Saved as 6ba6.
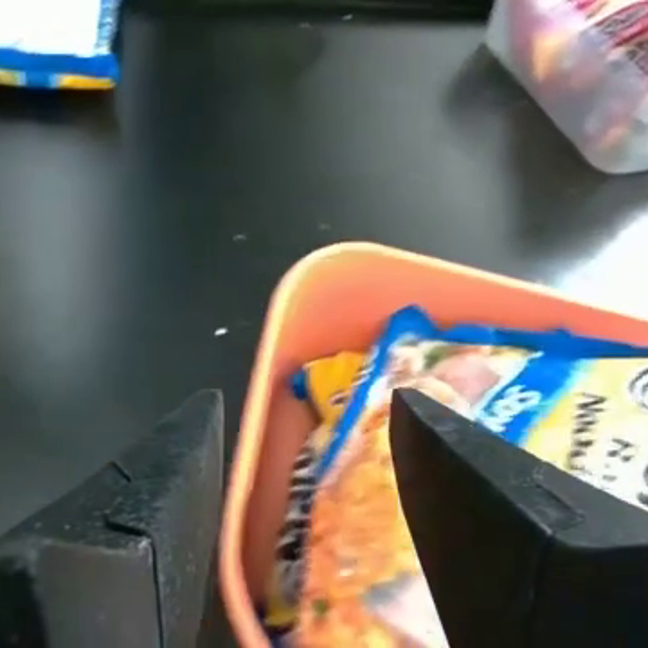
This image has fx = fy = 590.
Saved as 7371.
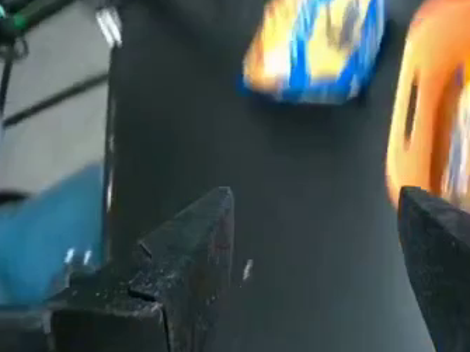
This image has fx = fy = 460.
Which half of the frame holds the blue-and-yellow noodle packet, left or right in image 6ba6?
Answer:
left
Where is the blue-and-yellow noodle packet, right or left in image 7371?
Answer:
right
